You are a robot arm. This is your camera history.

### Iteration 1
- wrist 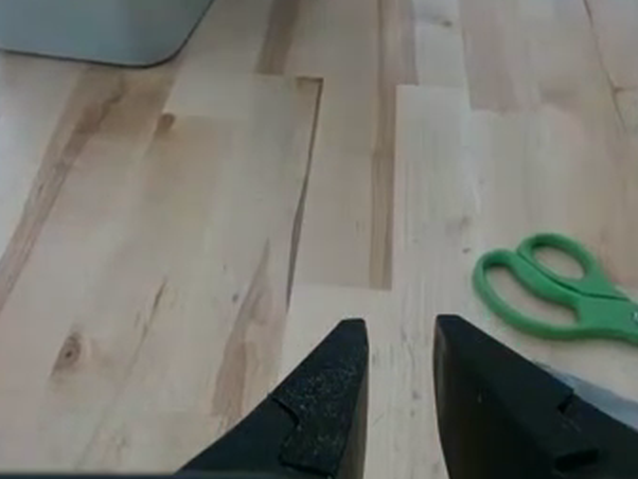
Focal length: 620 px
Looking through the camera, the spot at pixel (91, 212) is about 299 mm away.
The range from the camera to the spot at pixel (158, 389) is 239 mm.
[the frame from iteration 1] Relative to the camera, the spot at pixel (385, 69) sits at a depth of 380 mm.
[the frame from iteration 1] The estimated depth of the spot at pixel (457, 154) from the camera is 328 mm.

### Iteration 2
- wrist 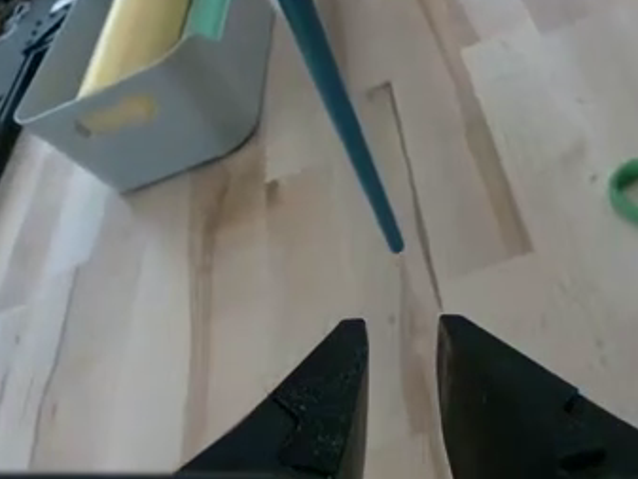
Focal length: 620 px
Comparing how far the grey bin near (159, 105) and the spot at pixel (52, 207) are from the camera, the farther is the spot at pixel (52, 207).
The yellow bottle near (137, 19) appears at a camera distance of 408 mm.
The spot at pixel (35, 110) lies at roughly 407 mm from the camera.

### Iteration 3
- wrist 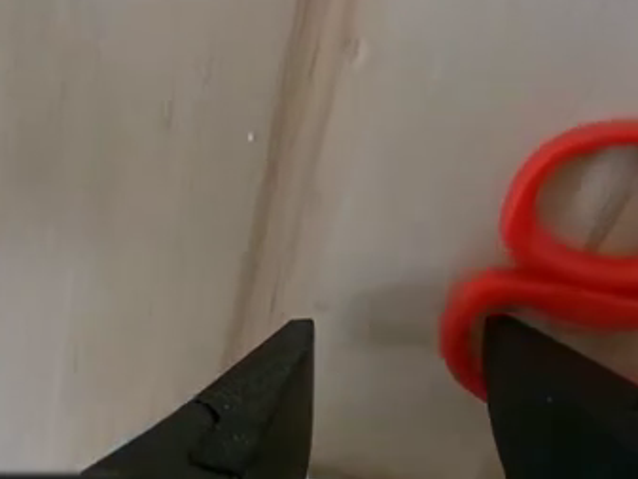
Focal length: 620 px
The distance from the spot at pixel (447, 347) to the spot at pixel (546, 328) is 18 mm.

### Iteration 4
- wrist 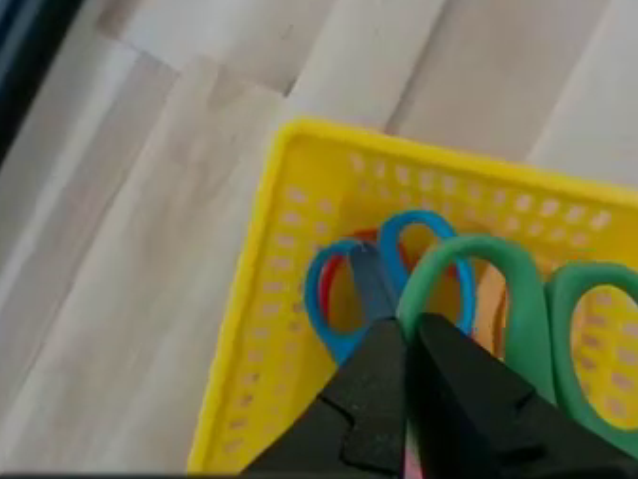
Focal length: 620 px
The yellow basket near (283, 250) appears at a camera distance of 187 mm.
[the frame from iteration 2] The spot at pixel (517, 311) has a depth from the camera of 244 mm.
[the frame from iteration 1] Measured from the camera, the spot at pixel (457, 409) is 88 mm away.
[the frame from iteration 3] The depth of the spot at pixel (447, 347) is 109 mm.
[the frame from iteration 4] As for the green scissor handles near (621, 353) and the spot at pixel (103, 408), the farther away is the spot at pixel (103, 408).
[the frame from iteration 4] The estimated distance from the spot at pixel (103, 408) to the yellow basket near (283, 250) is 114 mm.
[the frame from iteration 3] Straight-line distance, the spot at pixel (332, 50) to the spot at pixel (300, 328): 45 mm.
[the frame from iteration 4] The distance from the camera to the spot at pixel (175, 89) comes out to 246 mm.
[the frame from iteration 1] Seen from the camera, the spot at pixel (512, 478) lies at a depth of 69 mm.
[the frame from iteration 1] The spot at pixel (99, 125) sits 341 mm from the camera.
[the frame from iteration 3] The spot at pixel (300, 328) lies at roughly 100 mm from the camera.
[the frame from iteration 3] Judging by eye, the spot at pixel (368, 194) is 107 mm from the camera.
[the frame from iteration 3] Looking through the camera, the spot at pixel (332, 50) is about 99 mm away.
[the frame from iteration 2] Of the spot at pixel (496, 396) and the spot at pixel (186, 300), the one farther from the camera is the spot at pixel (186, 300).
